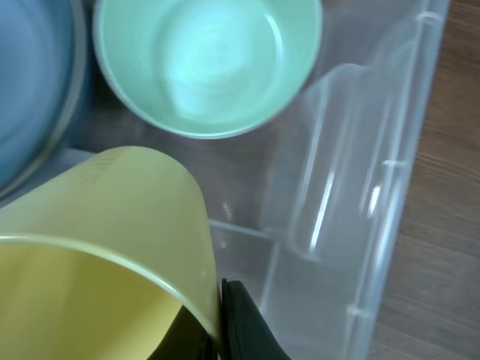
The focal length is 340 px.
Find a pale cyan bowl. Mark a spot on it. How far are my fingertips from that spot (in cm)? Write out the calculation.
Where the fingertips would meet: pixel (224, 295), depth: about 9.5 cm
Pale cyan bowl: pixel (208, 46), depth: about 22.9 cm
Forward = object depth - fingertip depth = 22.9 - 9.5 = 13.4 cm
Right of the fingertips: about -1.1 cm
Down from the fingertips: about -11.8 cm
Distance = sqrt(forward^2 + right^2 + down^2) = sqrt(13.4^2 + (-1.1)^2 + (-11.8)^2) = 17.9 cm
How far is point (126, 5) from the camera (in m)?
0.199
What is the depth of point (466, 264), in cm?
24.0
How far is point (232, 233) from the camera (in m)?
0.248
